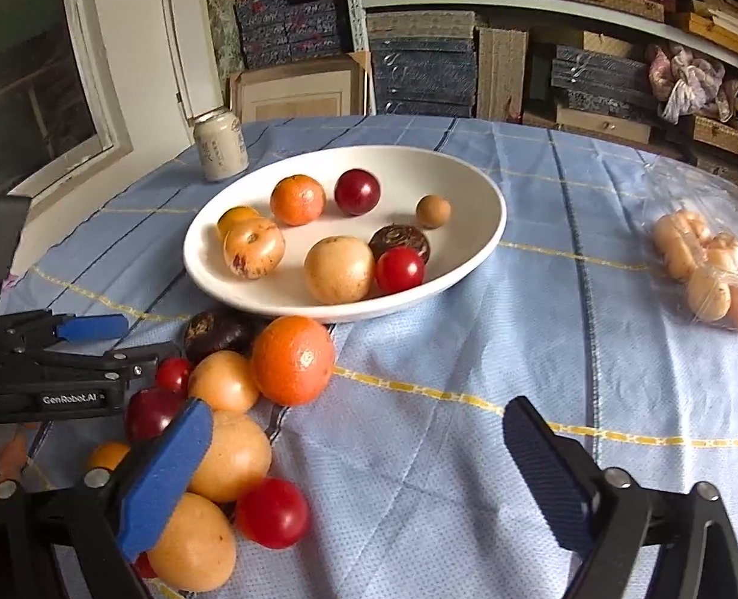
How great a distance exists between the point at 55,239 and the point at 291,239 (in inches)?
45.55

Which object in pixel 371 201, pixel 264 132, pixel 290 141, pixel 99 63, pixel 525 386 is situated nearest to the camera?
pixel 525 386

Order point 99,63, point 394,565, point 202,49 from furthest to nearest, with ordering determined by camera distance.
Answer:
1. point 202,49
2. point 99,63
3. point 394,565

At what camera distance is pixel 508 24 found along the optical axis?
971mm

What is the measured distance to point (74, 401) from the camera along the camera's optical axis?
0.126 meters

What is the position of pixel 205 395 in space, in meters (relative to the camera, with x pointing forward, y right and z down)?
(0.172, -0.084, 0.050)

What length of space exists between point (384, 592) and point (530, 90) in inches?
56.67

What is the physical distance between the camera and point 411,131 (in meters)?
0.539

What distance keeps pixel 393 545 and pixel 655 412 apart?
0.162 m

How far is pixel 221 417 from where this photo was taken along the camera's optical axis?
0.519 feet

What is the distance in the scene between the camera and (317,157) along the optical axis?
37.6 cm

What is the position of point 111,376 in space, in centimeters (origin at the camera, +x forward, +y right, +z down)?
(14.4, -12.4, 3.7)

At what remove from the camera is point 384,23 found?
1.077m

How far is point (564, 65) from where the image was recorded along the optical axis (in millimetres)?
910

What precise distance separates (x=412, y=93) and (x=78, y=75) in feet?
4.253

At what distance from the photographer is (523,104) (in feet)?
3.675

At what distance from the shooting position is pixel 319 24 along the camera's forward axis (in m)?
1.188

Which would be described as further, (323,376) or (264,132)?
(264,132)

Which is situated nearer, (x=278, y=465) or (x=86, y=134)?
(x=278, y=465)

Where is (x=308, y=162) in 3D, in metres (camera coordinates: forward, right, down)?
(0.374, -0.064, -0.147)

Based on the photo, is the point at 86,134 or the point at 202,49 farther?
the point at 202,49

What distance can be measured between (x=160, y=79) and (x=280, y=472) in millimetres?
1569

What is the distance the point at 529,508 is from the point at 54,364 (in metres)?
0.236
